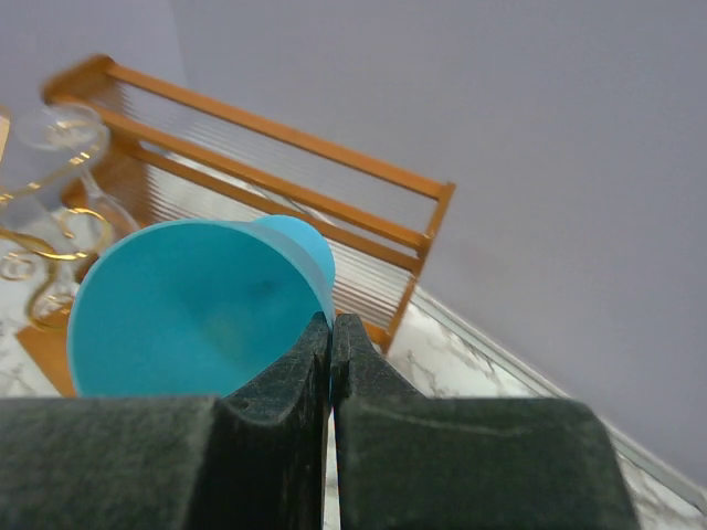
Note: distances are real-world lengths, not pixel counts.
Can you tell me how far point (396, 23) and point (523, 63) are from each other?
0.17m

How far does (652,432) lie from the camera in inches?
24.66

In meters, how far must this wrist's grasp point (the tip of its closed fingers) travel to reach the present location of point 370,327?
0.39

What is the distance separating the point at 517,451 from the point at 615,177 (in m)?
0.52

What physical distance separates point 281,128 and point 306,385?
48.7cm

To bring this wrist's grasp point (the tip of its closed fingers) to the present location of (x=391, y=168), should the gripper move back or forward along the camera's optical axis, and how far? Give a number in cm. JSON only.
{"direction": "forward", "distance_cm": 35.8}

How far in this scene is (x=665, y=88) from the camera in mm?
394

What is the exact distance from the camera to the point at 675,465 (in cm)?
62.8

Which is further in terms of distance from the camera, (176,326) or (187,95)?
(187,95)

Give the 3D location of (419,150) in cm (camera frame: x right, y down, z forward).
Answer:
(9.0, -16.5, 61.7)

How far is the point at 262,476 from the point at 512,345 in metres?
0.73

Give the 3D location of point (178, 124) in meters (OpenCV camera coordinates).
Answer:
(-0.223, -0.180, 0.544)

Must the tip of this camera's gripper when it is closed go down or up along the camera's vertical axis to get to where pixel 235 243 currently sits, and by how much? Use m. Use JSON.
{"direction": "up", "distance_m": 0.027}

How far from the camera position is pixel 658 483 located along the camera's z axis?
0.61 meters

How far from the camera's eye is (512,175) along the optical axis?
0.54m

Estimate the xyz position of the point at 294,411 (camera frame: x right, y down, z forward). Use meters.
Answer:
(-0.010, 0.023, 0.070)

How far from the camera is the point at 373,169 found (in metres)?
0.51

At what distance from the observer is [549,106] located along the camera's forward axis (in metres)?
0.47

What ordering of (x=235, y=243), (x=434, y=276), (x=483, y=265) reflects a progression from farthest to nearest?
(x=434, y=276), (x=483, y=265), (x=235, y=243)

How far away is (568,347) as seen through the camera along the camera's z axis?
0.64 metres

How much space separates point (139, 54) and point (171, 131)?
36.5cm

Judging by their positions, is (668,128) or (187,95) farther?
(187,95)

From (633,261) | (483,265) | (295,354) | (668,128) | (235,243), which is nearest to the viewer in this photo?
(295,354)

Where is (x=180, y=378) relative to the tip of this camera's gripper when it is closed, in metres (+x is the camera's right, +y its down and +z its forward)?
(-0.059, 0.024, 0.014)

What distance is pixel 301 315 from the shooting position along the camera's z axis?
18.5 centimetres

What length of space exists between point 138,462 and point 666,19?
1.619 feet

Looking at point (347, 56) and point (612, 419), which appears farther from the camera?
point (612, 419)
